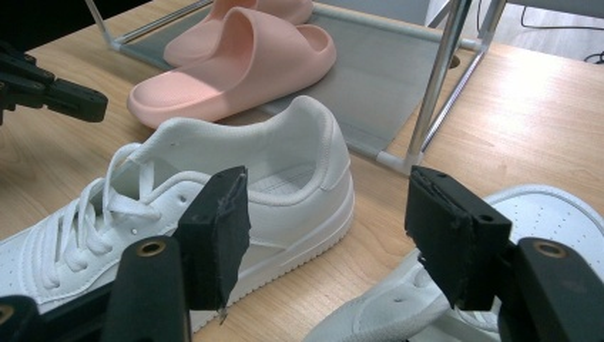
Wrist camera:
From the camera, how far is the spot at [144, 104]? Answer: Looks like 309 mm.
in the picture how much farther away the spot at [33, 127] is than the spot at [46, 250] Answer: About 188 mm further away.
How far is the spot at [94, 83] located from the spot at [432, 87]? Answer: About 425 mm.
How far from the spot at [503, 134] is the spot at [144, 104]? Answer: Somewhere around 362 mm.
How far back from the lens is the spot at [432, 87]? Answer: Estimated at 213 mm.
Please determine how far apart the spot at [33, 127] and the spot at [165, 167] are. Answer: Approximately 280 mm.
